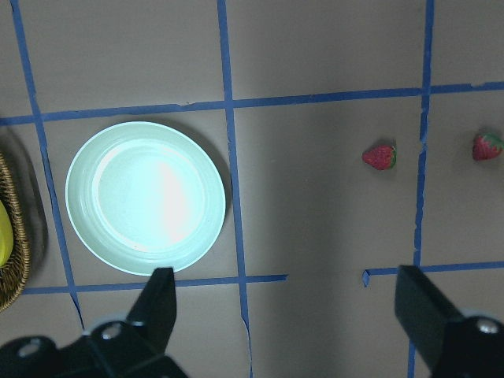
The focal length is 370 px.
Prompt: With the camera held level facing north, which way from centre lies the pale mint plate @ (146, 198), east or west?
Response: west

Prompt: What sign is the pale mint plate @ (146, 198)'s horizontal offset from centre if rightward counts as positive, positive or negative?
Response: negative

